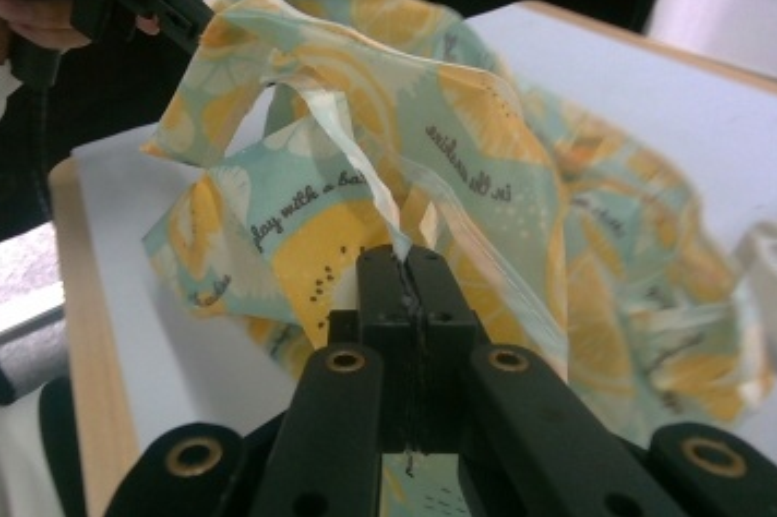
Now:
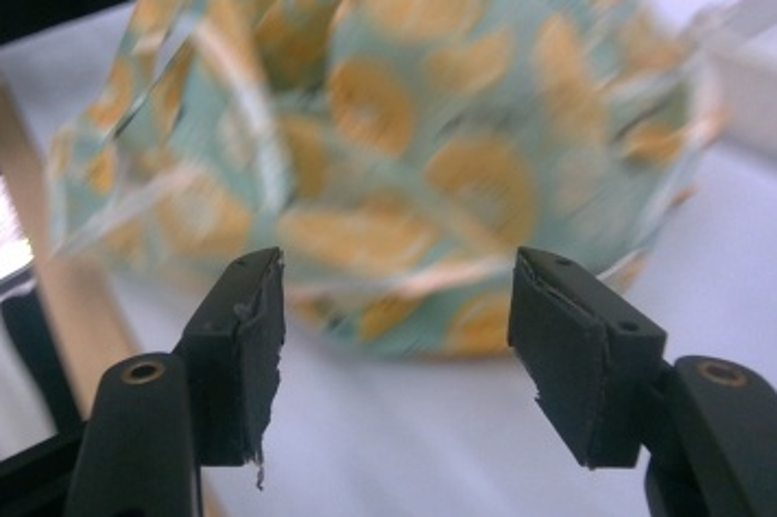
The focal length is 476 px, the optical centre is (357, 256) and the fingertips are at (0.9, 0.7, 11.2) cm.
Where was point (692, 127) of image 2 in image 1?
[745, 385]
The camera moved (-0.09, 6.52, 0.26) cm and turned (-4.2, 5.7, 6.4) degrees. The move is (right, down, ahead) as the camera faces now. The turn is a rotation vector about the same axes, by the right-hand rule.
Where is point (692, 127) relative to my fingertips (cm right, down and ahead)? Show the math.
Same point in image 1: (745, 385)
Lens distortion: small
Without the rotation = (745, 385) rotated by (4.2, -5.7, -6.4) degrees = (676, 303)
Parallax in y = 303 - 127 = 176 px
Pixels from centre = 303 - 256 = 47 px
Depth = (focal length · move down - pixels from centre · move ahead) / parallax = (476 · 6.52 - 47 · 0.26) / 176 = (3103.52 - 12.22) / 176 = 3091.3 / 176 = 17.6 cm
Right of the camera ≈ 12.6 cm
Down from the camera ≈ -4.8 cm
Offset = (right, down, depth) - fingertips = (12.6, -4.8, 17.6) - (0.9, 0.7, 11.2) = (11.7, -5.5, 6.4) cm
Between the fingers? no
